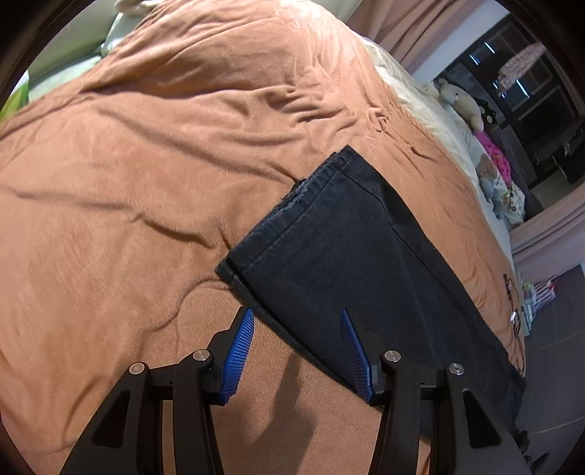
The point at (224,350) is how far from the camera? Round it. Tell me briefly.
The z-distance from the camera to the point at (224,350) is 0.08 meters.

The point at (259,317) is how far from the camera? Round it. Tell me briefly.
The z-distance from the camera to the point at (259,317) is 0.16 meters.

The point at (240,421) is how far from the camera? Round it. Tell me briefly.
The z-distance from the camera to the point at (240,421) is 0.12 meters.

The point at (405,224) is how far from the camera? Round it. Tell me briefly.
The z-distance from the camera to the point at (405,224) is 0.29 meters.

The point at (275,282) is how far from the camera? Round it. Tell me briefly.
The z-distance from the camera to the point at (275,282) is 0.17 meters.

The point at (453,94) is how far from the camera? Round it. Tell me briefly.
The z-distance from the camera to the point at (453,94) is 0.83 meters.

